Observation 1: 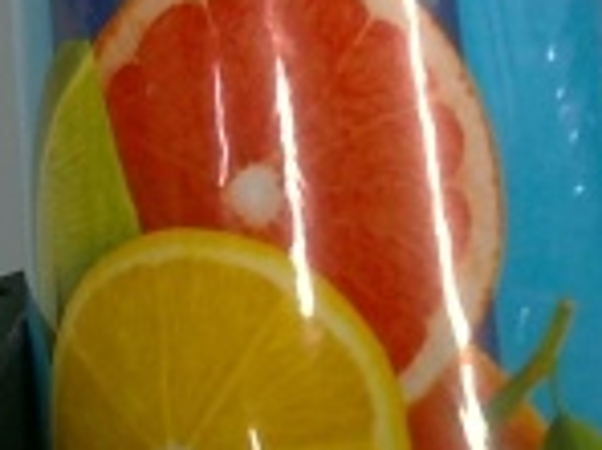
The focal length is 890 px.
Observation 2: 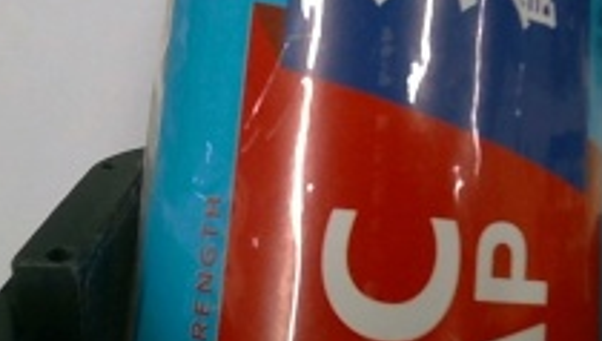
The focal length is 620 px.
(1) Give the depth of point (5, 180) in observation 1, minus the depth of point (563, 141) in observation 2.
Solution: 133 millimetres
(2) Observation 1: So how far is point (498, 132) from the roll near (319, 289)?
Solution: Approx. 19 millimetres
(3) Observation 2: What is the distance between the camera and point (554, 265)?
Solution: Approx. 68 millimetres
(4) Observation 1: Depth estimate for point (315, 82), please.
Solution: Approx. 70 millimetres
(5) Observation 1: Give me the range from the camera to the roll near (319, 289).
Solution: Approx. 67 millimetres
